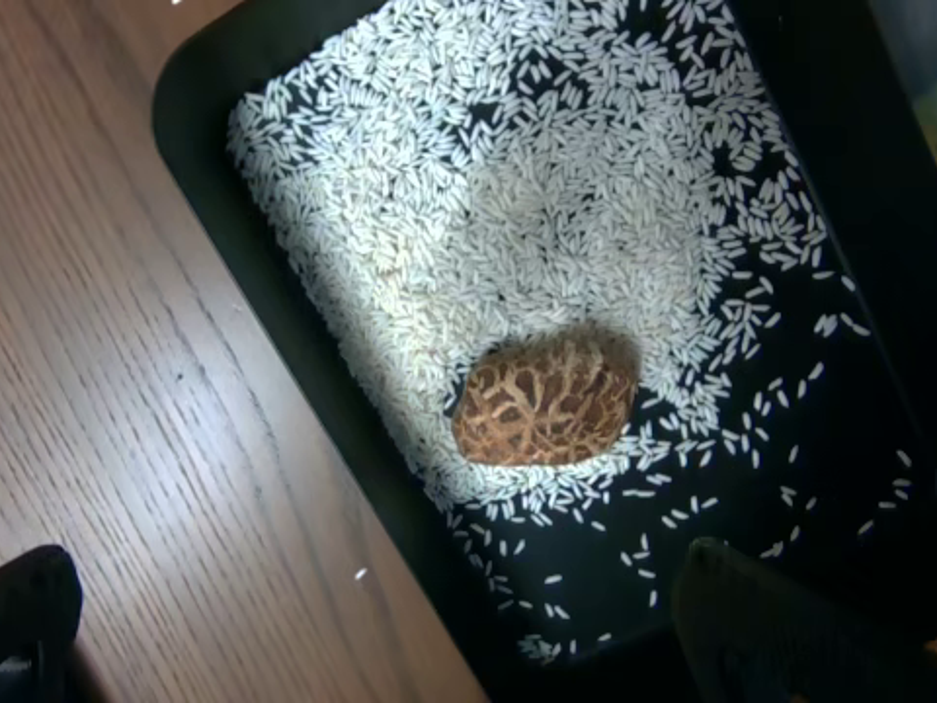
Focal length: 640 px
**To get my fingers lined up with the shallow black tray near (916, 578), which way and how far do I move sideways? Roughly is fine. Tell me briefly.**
Something like 19 centimeters to the right.

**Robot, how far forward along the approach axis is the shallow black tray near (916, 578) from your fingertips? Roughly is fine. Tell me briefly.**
Around 9 centimeters to go.

